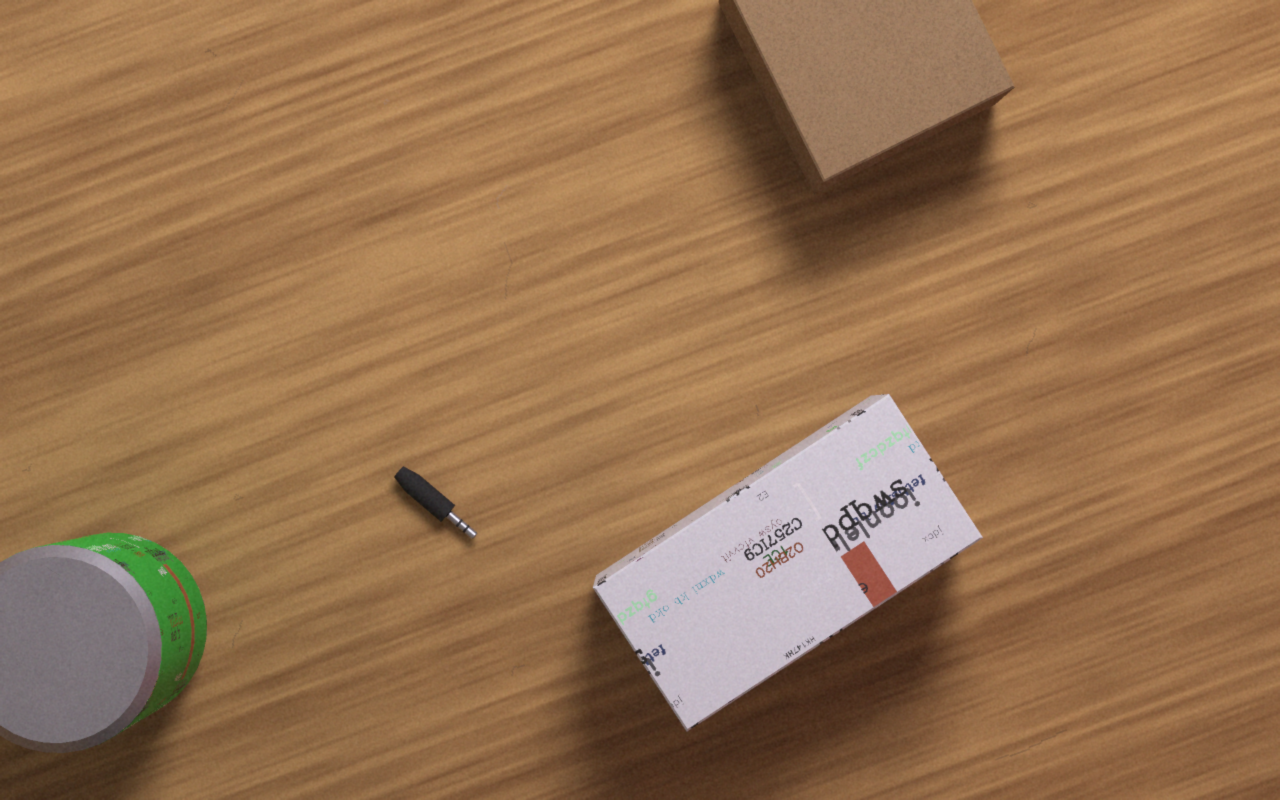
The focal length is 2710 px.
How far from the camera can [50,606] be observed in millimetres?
960

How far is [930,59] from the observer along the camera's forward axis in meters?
1.012

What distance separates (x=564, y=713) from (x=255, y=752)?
123 millimetres

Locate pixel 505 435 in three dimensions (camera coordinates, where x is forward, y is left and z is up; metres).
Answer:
(1.070, 0.053, -0.014)

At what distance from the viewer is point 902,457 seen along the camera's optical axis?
0.991m

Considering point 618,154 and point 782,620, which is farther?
point 618,154

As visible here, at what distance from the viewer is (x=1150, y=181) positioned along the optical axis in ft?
3.512

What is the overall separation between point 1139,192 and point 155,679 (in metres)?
0.426

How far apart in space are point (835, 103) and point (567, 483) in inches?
7.30

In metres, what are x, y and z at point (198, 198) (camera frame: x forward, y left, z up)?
(1.071, 0.174, 0.080)

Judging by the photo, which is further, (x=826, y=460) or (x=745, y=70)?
(x=745, y=70)

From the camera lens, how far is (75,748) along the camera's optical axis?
0.962m

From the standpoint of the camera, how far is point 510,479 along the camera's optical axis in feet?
3.510

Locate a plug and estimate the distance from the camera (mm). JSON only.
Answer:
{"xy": [431, 499], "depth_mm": 1061}

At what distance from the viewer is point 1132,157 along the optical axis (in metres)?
1.071

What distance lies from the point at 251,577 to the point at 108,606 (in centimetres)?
11.6

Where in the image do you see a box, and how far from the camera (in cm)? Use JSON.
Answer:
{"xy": [785, 559], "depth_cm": 99.0}

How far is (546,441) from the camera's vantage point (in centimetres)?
107.0
